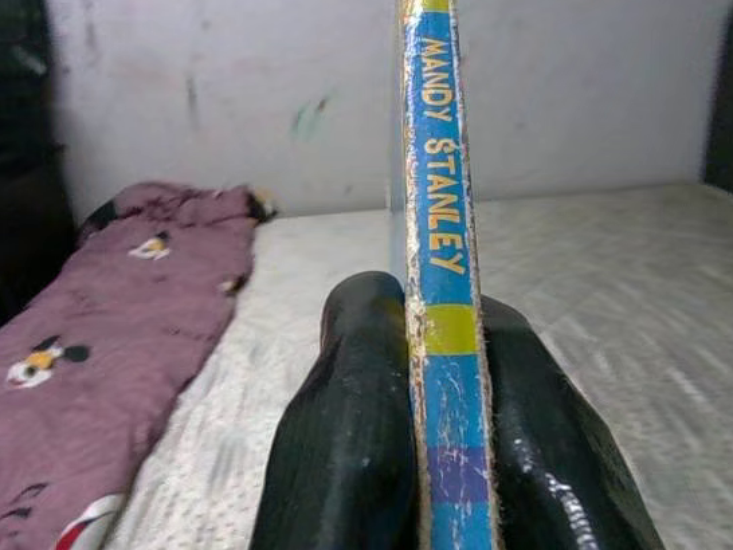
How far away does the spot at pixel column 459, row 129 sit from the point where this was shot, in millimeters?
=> 83
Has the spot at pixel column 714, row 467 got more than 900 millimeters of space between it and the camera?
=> Nope.
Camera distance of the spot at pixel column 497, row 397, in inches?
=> 2.6
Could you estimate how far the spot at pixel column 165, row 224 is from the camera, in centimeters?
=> 140.0
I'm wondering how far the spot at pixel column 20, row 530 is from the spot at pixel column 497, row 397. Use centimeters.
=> 67.7
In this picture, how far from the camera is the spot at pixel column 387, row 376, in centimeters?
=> 6.5
